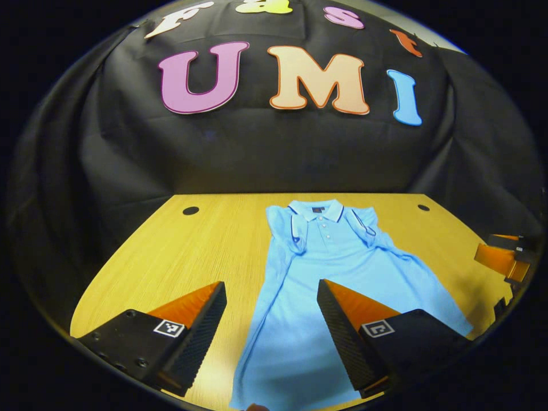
the point at (x=147, y=104) depth (from camera) ... 410 millimetres
the point at (x=408, y=120) depth from viewpoint ... 476 millimetres
the point at (x=298, y=173) camera depth ... 592 millimetres
the point at (x=300, y=176) depth ... 597 millimetres
the point at (x=142, y=170) depth estimate ... 526 millimetres
